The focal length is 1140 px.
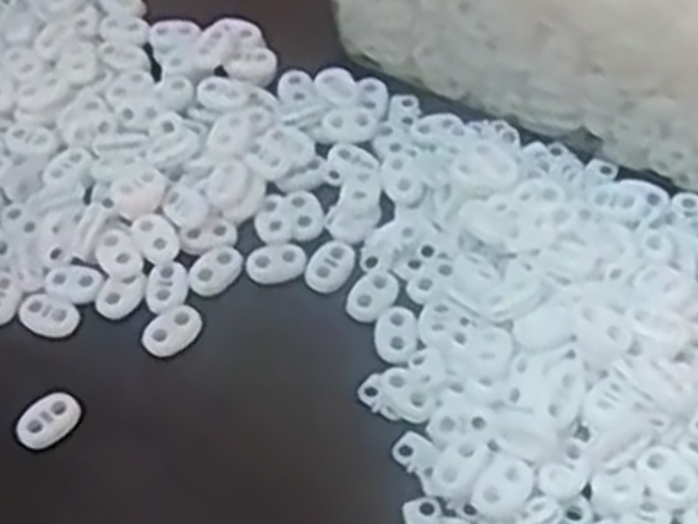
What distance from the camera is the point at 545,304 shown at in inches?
15.38

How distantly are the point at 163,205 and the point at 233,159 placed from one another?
33 mm

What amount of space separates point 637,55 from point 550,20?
0.110ft

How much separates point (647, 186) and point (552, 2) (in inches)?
3.35

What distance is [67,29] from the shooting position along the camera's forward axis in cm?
48.6

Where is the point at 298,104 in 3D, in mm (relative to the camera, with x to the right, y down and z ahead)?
(-21, -64, 471)

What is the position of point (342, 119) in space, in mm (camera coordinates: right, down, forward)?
(-3, -57, 459)

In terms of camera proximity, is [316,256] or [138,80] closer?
[316,256]

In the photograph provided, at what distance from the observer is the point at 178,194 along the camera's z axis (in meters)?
0.44

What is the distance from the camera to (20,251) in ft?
1.40

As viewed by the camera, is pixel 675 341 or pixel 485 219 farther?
pixel 485 219

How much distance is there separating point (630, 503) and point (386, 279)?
0.12 meters

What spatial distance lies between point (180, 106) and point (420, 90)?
10.0cm

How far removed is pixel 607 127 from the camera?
1.446ft

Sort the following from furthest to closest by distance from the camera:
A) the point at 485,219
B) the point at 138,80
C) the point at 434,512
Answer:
1. the point at 138,80
2. the point at 485,219
3. the point at 434,512

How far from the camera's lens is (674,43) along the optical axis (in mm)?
382

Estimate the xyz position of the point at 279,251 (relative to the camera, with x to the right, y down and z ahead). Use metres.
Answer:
(-0.026, -0.004, 0.428)

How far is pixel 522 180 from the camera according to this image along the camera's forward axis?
0.41 m

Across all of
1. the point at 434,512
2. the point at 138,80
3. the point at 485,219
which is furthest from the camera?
the point at 138,80

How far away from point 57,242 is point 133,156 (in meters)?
0.05

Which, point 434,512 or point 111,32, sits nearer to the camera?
point 434,512

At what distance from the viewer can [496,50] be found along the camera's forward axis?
444 mm

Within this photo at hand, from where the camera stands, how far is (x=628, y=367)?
1.199 ft
